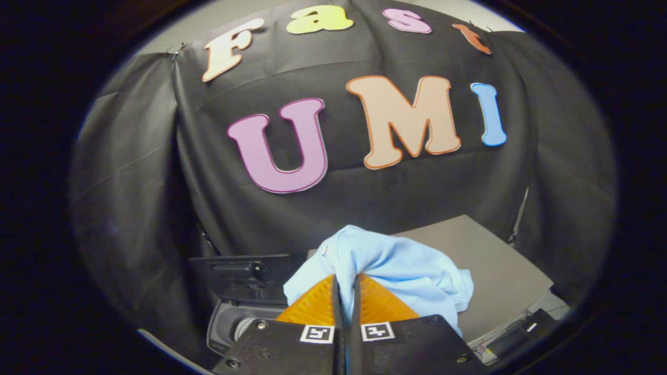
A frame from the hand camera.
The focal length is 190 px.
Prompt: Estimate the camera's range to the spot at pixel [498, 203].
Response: 0.542 m

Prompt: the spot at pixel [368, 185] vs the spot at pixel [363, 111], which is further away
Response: the spot at pixel [368, 185]

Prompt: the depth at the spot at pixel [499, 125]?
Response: 0.446 m

